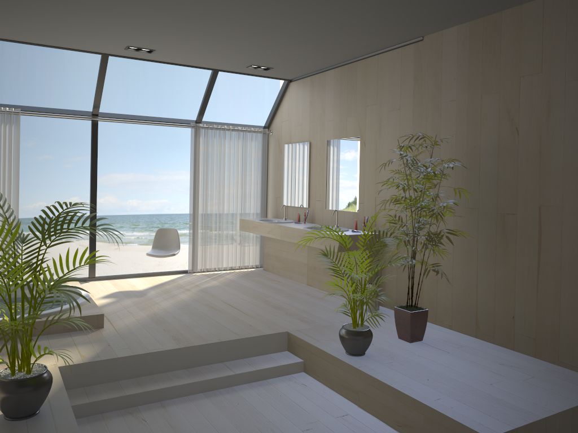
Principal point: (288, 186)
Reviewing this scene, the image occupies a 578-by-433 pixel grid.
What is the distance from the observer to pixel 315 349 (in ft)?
13.1

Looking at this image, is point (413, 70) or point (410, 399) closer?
point (410, 399)

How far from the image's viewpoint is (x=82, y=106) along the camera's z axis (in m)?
15.8

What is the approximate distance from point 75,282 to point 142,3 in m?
3.26

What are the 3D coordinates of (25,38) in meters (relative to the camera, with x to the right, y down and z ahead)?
(-2.75, -1.55, 5.20)

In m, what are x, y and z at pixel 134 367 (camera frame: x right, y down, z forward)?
(-1.14, 1.35, 3.70)

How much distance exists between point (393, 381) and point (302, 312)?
1809mm

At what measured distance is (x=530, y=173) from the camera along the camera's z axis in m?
3.87

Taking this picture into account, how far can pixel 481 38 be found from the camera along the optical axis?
14.1 ft

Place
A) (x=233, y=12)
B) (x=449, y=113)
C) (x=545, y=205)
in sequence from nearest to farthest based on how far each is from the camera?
(x=545, y=205), (x=233, y=12), (x=449, y=113)

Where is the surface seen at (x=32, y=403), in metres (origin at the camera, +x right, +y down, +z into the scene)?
(-1.37, 1.16, 2.66)

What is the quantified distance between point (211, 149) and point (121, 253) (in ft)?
35.0

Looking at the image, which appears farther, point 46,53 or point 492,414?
point 46,53

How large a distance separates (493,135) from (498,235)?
830 millimetres

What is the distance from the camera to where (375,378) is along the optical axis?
11.0ft

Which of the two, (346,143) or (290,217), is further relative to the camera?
(290,217)

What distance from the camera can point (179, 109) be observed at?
16933 mm

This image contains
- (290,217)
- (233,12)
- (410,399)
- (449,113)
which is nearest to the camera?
(410,399)

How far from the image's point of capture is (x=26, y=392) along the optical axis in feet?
8.61

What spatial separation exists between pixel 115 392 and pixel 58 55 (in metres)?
14.5

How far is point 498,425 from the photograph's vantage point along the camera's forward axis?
273 centimetres

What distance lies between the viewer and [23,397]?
2621mm

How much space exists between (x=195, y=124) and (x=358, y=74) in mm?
2423
